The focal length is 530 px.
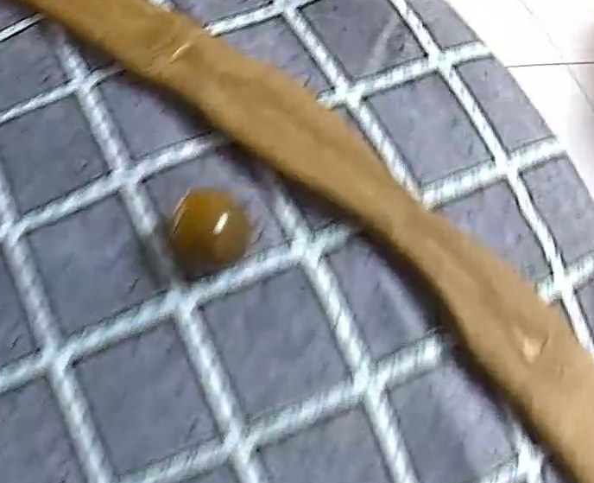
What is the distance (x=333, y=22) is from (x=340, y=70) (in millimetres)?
21

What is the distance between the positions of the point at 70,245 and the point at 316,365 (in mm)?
79

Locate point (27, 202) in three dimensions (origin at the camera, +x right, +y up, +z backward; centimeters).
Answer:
(-8.2, 1.5, -15.0)

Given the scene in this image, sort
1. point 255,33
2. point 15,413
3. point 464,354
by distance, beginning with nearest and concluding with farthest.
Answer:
point 15,413 < point 464,354 < point 255,33

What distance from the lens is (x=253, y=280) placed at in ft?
0.49

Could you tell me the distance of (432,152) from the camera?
171 millimetres

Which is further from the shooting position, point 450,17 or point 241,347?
point 450,17

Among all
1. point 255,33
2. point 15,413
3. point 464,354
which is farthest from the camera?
point 255,33

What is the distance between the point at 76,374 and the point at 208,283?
0.04 m

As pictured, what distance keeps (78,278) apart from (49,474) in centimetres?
5.7

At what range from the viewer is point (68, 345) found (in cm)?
13.7

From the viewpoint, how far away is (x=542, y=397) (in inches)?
5.58

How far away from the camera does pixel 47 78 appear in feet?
0.55

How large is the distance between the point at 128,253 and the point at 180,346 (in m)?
0.03

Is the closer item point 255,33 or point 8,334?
point 8,334

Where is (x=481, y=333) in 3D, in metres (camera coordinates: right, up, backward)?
(0.054, -0.023, -0.145)

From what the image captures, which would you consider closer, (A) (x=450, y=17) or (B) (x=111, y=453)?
(B) (x=111, y=453)

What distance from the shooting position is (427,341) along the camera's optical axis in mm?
149

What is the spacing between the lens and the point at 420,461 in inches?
5.44

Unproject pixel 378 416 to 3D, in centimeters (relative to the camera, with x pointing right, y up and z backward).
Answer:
(2.4, -4.6, -14.1)

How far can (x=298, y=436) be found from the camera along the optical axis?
0.448ft

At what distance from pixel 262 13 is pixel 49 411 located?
0.503 feet

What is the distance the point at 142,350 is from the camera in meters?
0.14
